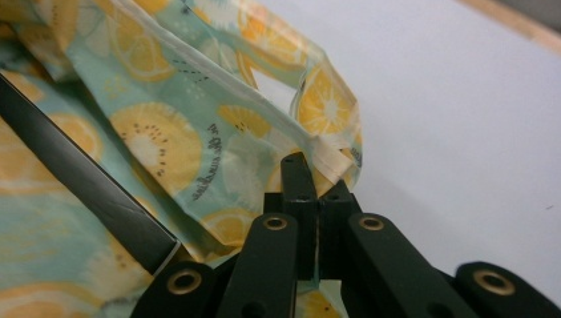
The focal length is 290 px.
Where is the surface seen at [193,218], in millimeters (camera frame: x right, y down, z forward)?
(-40, 27, 131)

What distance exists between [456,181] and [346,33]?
5.58 inches

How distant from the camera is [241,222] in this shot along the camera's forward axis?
11.8 centimetres

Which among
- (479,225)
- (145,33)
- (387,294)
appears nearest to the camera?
(387,294)

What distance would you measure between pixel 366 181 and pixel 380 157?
0.022 m

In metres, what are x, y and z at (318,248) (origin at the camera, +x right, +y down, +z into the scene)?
(0.010, 0.025, 0.080)

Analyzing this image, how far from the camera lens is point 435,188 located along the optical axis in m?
0.187

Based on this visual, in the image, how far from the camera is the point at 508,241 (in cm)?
17.8

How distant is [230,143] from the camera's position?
0.413ft

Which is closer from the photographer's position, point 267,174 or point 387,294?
point 387,294

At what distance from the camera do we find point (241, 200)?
4.73 inches

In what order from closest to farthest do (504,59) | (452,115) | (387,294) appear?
1. (387,294)
2. (452,115)
3. (504,59)

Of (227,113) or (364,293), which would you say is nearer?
(364,293)

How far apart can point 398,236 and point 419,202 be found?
0.429 feet

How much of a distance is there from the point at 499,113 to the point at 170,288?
265 mm

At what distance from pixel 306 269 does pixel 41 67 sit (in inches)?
7.57

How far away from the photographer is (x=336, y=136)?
0.403 ft

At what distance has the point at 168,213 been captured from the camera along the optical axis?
13.7 cm

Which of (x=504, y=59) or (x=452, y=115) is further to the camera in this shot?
(x=504, y=59)

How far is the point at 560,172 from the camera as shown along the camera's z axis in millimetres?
209

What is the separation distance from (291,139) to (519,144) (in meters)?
0.201

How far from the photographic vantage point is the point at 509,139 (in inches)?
8.47

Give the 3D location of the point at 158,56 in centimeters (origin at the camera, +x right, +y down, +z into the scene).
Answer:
(-5.2, -4.4, 12.3)
